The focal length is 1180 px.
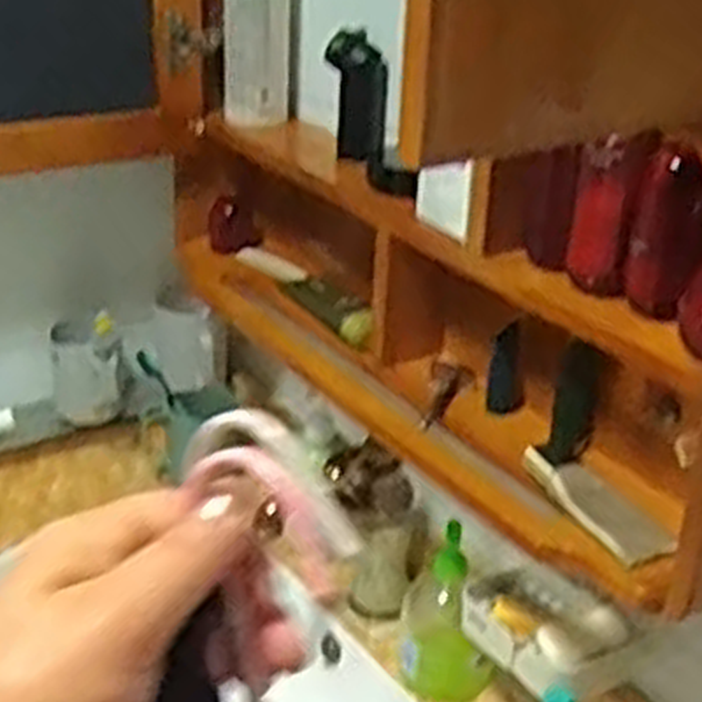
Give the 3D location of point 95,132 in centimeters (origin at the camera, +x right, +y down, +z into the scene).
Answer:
(-27.5, -23.6, 126.8)

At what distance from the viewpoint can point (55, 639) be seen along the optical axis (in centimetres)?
30.3

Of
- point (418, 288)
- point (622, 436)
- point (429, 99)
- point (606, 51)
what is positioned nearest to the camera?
point (429, 99)

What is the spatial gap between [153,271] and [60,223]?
140mm

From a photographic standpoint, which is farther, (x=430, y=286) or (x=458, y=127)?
(x=430, y=286)

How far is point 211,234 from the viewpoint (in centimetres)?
135.9

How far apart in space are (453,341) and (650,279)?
32.9 centimetres

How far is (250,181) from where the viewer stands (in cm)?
134.4

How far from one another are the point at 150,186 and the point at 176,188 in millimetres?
32

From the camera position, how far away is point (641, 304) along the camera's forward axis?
0.821 metres

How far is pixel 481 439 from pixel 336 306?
0.215 m

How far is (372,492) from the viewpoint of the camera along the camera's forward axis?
3.851 feet

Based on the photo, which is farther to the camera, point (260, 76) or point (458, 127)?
point (260, 76)

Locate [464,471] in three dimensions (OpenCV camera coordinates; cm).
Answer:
(9.7, 10.4, 101.9)

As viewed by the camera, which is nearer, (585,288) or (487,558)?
(585,288)

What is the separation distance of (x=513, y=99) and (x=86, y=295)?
0.951 metres

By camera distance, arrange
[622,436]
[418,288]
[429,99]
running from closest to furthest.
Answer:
[429,99] → [622,436] → [418,288]

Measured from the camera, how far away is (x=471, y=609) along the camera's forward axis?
3.367ft

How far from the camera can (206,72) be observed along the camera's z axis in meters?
1.255

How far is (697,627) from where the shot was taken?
1040mm

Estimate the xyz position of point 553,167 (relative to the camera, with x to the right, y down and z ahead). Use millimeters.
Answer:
(146, -132, 857)

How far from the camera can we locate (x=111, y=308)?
1438 millimetres

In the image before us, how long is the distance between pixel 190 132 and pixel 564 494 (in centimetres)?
64.4
